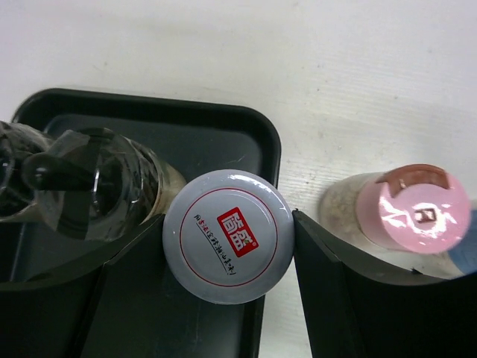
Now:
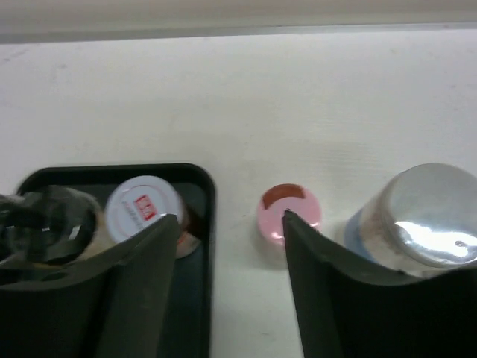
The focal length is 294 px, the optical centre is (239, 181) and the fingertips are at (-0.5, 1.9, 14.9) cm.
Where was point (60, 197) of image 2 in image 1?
[117, 151]
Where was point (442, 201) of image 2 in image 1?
out of view
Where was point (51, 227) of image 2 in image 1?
[99, 189]
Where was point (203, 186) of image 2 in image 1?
[261, 139]
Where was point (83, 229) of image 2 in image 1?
[140, 204]
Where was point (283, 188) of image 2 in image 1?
[421, 170]
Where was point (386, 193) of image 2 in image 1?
out of view
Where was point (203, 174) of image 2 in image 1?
[269, 127]
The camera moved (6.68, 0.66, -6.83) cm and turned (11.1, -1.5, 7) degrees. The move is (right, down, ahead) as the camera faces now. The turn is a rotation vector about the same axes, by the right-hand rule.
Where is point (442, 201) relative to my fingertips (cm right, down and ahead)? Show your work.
Match in image 1: out of view, so can't triangulate
Estimated depth ≈ 16.0 cm
Right of the camera ≈ 11.2 cm
Down from the camera ≈ 1.1 cm
Offset = (right, down, depth) - fingertips = (11.2, 1.1, 16.0) - (-0.5, 1.9, 14.9) = (11.7, -0.8, 1.1) cm
Between the fingers? no
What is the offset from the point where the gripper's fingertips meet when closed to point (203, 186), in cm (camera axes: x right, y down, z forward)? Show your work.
Match in image 1: (261, 139)
Lens distortion: small
With the camera's turn undone = (261, 139) rotated by (-11.1, 1.5, -7) degrees = (267, 193)
Parallax in x = 267 - 203 = 64 px
Pixels from centre = 267 - 239 = 28 px
Depth = (focal length · move right - pixels from centre · move ahead) / parallax = (294 · 6.68 - 28 · (-6.83)) / 64 = (1963.92 - (-191.24)) / 64 = 2155.16 / 64 = 33.7 cm
Right of the camera = (x - centre x) · depth / focal length = (203 - 239) · 33.7 / 294 = -4.1 cm
Down from the camera = (y - centre y) · depth / focal length = (186 - 181) · 33.7 / 294 = 0.6 cm
Offset = (right, down, depth) - fingertips = (-4.1, 0.6, 33.7) - (-0.5, 1.9, 14.9) = (-3.6, -1.3, 18.8) cm
Between the fingers? no
